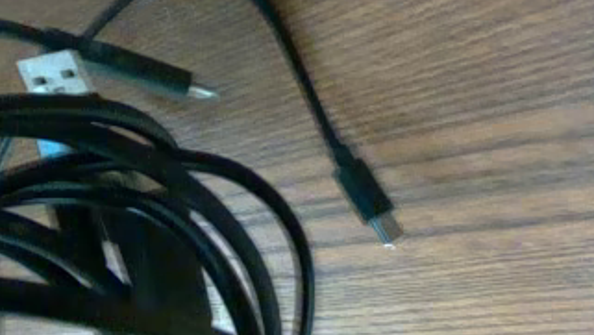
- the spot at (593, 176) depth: 0.14 meters
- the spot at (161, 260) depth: 0.11 meters
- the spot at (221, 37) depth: 0.17 meters
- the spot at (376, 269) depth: 0.17 meters
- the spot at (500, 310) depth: 0.16 meters
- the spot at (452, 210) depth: 0.16 meters
